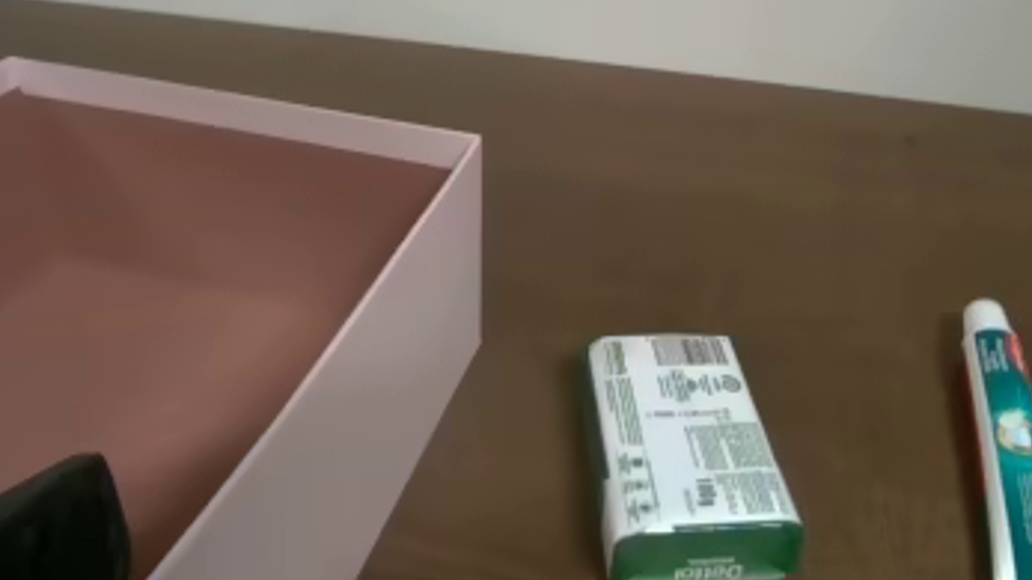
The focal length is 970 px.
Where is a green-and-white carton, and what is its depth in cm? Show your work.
Pixel: (688, 456)
Endpoints: (598, 467), (770, 452)
Size in the image = √((770 − 598)² + (467 − 452)²) = 173 px
True size ≈ 5.4 cm
Distance from the camera = focal length × true size ÷ size in the image = 970 × 5.4 ÷ 173 = 30.3 cm
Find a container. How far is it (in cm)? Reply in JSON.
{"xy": [34, 337], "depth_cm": 36.6}
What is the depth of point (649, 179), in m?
0.51
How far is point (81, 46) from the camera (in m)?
0.61
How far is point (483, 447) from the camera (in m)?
0.33
